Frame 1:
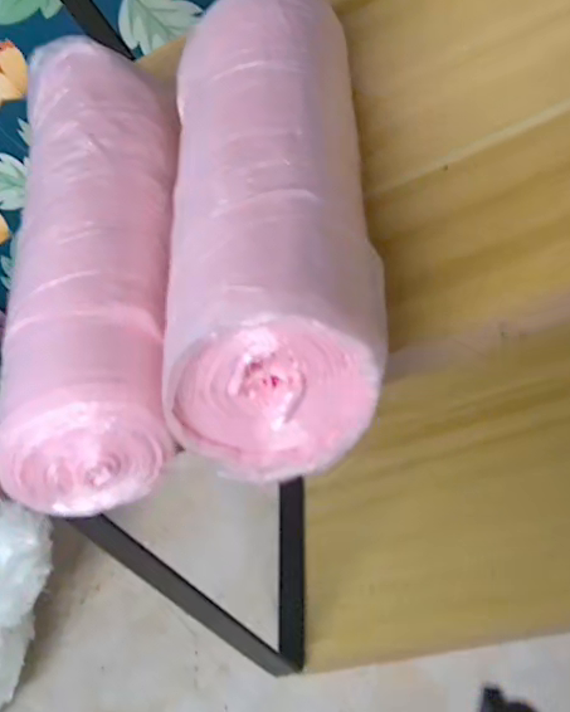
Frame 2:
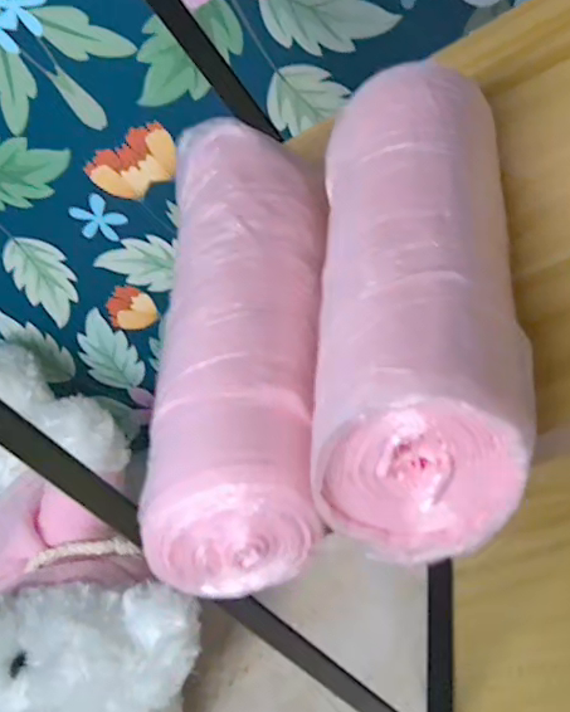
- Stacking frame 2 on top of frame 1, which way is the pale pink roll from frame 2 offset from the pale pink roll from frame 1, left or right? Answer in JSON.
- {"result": "right"}
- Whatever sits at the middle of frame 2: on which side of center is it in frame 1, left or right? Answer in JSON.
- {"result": "left"}
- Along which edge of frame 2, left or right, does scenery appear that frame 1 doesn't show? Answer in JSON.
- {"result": "left"}
